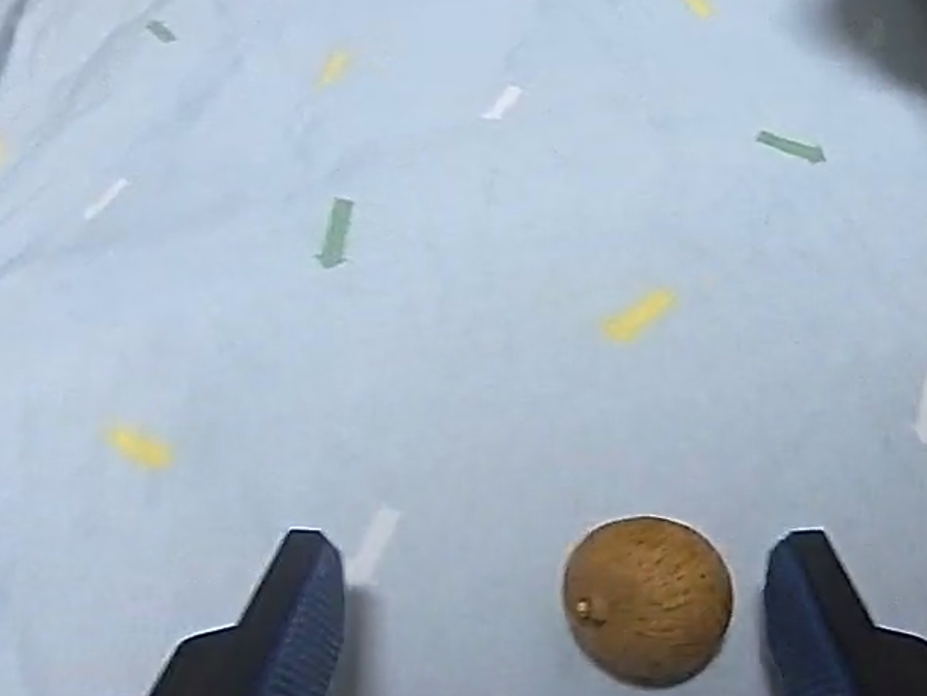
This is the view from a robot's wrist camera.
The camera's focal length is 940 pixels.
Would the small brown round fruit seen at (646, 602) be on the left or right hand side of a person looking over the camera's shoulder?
Right
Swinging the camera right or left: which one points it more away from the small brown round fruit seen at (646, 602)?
Left
